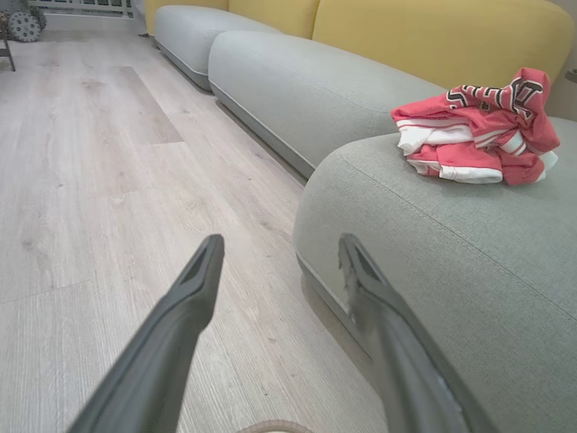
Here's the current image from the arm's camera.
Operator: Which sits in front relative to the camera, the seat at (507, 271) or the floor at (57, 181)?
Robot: the seat
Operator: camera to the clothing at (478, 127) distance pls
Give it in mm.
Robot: approx. 387 millimeters
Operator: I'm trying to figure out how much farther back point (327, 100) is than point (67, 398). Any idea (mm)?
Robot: approx. 403 millimeters
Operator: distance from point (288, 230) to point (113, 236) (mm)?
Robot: approx. 455 millimeters
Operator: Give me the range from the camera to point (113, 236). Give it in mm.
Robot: approx. 731 millimeters
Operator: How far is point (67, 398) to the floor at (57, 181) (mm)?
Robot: approx. 670 millimeters
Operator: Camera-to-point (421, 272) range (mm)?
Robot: approx. 383 millimeters
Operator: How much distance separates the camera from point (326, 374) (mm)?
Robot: approx. 547 millimeters
